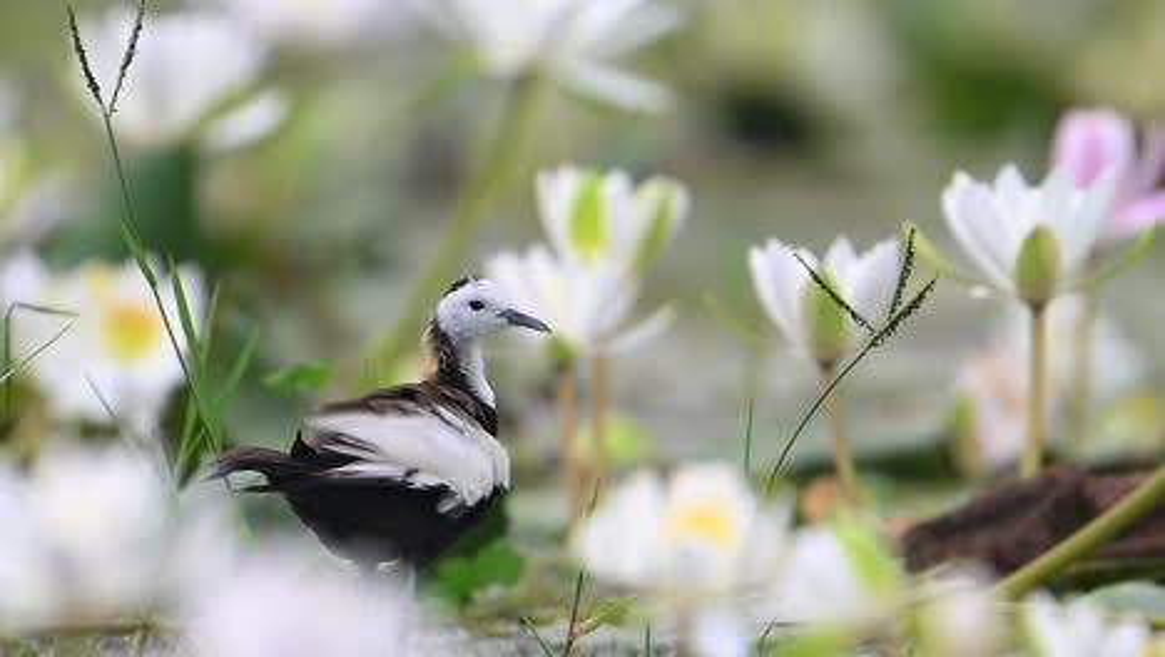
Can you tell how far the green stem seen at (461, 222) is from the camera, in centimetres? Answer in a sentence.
The distance from the camera to the green stem seen at (461, 222) is 240 centimetres.
